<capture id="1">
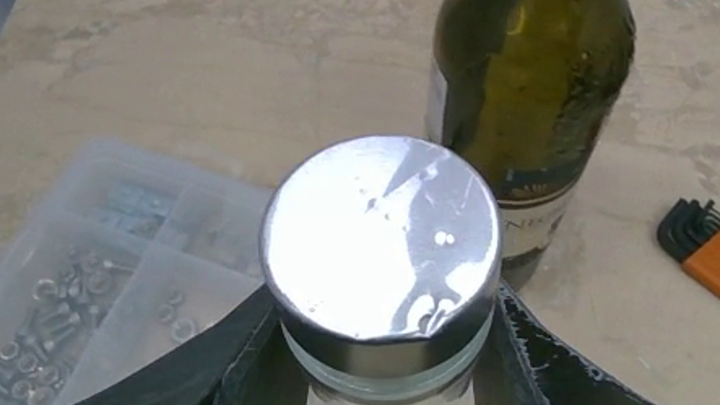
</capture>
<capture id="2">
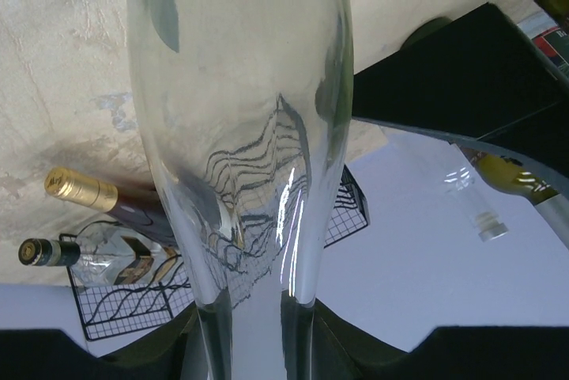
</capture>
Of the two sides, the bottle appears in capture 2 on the left.
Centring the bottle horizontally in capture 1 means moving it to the left.
